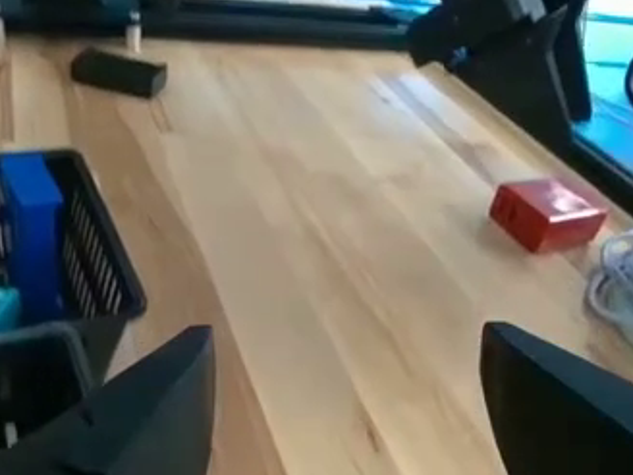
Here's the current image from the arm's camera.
To push the red charger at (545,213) closer to the blue block at (29,190), which way in the camera image should the gripper shove it, left or right? Answer in JSON. -> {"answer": "left"}
Which edge of the image, right or left, should be trimmed inward to remove the red charger while keeping the blue block at (29,190)? Answer in JSON. -> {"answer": "right"}
Would the red charger need a longer hook than the blue block at (29,190) to pull it in to the camera? Answer in JSON. -> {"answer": "yes"}
Would an on-camera flash light the red charger less strongly than the blue block at (29,190)? Answer in JSON. -> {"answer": "yes"}
